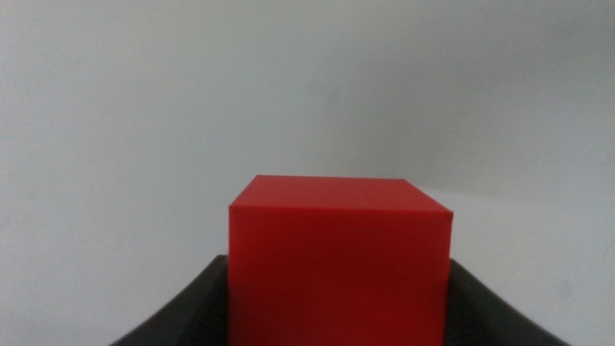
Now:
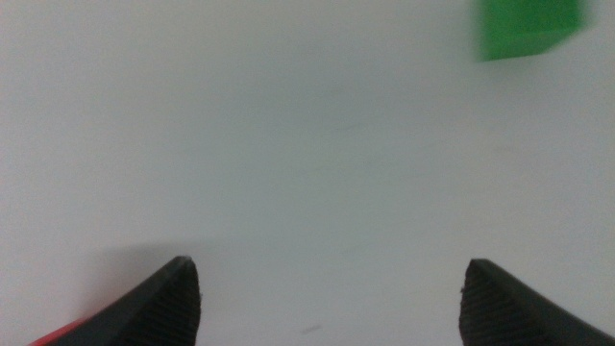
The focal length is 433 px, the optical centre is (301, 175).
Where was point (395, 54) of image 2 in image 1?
out of view
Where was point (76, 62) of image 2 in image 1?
out of view
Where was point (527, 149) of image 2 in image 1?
out of view
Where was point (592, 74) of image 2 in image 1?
out of view
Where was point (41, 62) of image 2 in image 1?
out of view
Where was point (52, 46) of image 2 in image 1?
out of view
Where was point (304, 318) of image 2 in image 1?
out of view
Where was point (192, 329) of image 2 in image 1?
on the gripper
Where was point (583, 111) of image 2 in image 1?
out of view
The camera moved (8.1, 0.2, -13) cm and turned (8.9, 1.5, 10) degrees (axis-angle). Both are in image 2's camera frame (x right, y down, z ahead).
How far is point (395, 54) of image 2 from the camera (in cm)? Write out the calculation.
Match in image 1: out of view, so can't triangulate
Depth by eye ≈ 33.2 cm
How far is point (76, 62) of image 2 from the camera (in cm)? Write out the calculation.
Match in image 1: out of view, so can't triangulate
Depth by eye ≈ 33.0 cm
